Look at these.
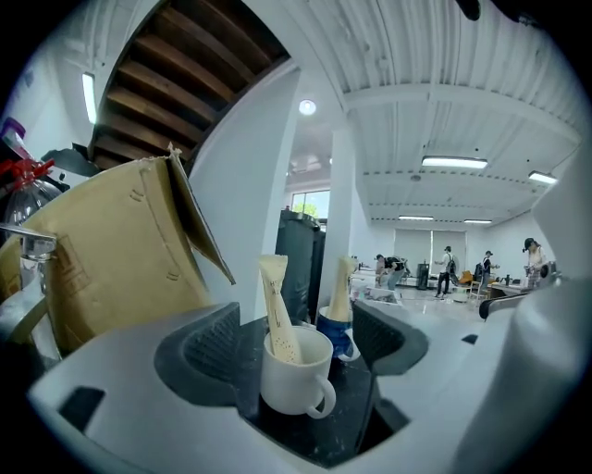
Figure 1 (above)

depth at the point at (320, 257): 157.5 cm
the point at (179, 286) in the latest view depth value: 17.6 cm
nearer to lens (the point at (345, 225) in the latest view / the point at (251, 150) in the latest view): the point at (251, 150) in the latest view
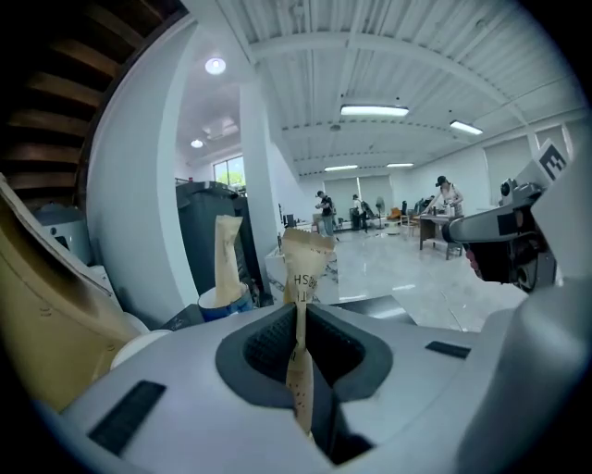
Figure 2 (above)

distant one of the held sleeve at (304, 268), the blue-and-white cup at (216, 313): the blue-and-white cup
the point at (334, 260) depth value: 82.4 cm
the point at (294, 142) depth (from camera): 319.9 cm
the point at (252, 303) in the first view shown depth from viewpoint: 62.2 cm
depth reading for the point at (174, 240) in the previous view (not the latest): 16.0 cm
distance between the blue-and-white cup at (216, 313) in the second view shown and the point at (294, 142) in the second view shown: 392.6 cm
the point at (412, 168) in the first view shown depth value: 221.3 cm
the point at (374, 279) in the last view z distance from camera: 196.5 cm
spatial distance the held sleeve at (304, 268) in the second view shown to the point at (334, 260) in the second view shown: 76.1 cm
